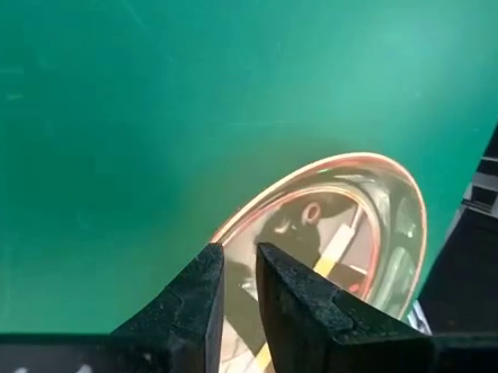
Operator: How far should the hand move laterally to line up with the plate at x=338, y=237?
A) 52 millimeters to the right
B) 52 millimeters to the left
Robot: A) 52 millimeters to the right
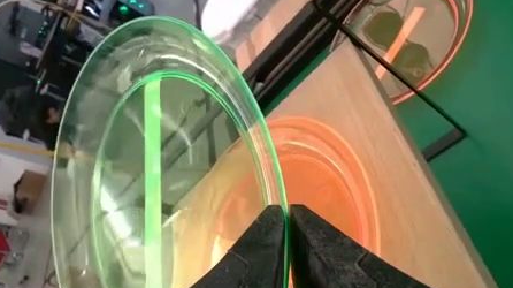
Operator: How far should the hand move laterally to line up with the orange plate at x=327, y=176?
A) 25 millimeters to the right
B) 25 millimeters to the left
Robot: A) 25 millimeters to the right
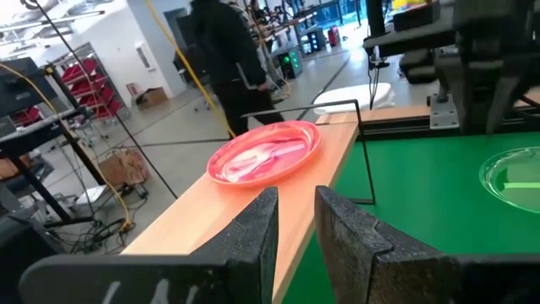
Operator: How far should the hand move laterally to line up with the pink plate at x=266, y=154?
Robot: 19 millimeters to the left
